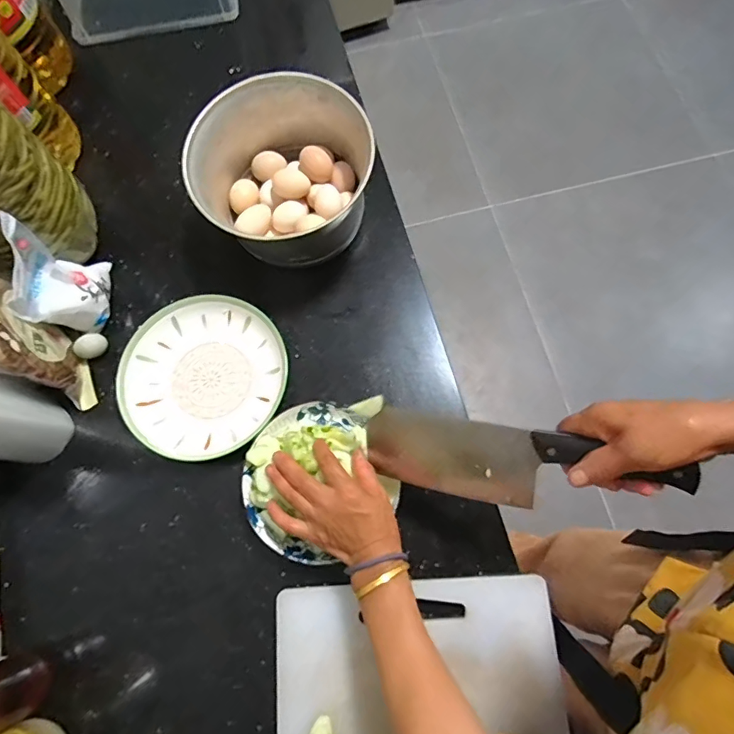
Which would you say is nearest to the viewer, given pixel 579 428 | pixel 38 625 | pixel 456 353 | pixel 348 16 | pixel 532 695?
pixel 579 428

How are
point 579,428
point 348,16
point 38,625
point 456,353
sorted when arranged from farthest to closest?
point 348,16 > point 456,353 > point 38,625 > point 579,428

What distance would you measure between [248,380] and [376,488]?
22.1 centimetres

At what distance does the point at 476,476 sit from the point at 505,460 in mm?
35

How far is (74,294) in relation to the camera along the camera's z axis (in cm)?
56.8

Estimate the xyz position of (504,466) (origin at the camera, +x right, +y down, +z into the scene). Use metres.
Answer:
(0.129, 0.093, 0.444)

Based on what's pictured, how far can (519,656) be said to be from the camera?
48.5cm

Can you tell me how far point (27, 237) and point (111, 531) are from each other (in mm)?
350

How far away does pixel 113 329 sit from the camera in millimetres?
627

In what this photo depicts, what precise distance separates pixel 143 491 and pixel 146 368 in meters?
0.149

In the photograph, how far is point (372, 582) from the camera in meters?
0.435

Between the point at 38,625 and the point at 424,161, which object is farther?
the point at 424,161

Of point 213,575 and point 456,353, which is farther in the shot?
point 456,353

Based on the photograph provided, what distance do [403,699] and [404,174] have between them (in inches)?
65.92

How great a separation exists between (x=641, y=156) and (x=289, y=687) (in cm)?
203.2

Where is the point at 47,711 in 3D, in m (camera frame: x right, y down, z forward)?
(-0.333, 0.360, 0.494)

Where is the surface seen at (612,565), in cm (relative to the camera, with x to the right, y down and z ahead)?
(32.1, 26.0, 61.9)

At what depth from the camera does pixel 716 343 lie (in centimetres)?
146.9

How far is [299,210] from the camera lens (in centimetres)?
59.2

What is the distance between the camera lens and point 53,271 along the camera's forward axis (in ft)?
1.819

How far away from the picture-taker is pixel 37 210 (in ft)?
1.776

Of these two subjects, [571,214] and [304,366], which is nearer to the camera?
[304,366]

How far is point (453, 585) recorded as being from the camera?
518 millimetres
